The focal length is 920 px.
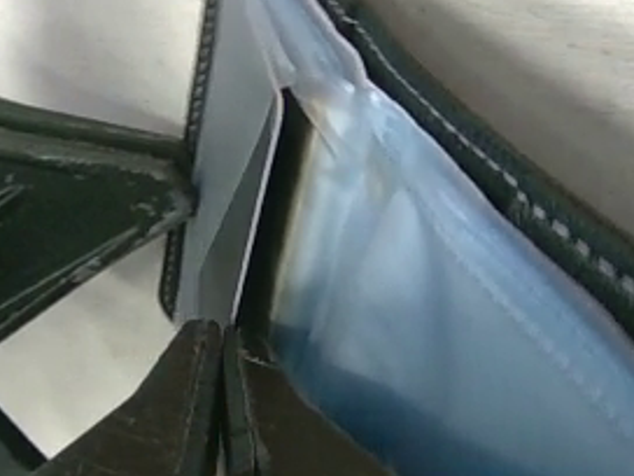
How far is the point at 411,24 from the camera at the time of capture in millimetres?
144

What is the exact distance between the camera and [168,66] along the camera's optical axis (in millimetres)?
205

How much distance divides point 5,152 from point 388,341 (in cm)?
8.9

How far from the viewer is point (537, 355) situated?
12.6 centimetres

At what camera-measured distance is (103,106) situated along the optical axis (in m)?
0.235

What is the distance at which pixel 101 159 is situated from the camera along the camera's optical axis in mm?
185

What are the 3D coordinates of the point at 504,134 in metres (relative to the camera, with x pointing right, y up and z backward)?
(0.027, 0.015, -0.134)

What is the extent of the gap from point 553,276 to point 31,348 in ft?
0.776

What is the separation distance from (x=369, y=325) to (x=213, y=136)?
5.7 centimetres

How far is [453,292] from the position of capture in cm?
13.7

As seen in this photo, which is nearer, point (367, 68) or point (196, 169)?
point (367, 68)

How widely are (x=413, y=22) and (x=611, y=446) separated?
0.068m

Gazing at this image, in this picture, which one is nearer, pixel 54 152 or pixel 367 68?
pixel 367 68

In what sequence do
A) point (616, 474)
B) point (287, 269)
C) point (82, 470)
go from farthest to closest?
point (287, 269) → point (616, 474) → point (82, 470)

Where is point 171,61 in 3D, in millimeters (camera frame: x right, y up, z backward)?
(-33, 39, -204)

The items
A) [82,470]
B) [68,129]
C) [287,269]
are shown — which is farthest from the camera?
[68,129]

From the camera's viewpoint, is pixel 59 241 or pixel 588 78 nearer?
pixel 588 78

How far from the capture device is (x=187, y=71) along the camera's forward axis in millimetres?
199

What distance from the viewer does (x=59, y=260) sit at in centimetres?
19.5

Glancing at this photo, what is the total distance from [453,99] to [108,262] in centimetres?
8.8

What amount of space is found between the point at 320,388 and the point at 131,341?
10.1 cm

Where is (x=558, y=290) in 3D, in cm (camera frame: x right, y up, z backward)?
(3.1, -0.7, -12.4)

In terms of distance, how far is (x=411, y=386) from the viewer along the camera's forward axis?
146 mm
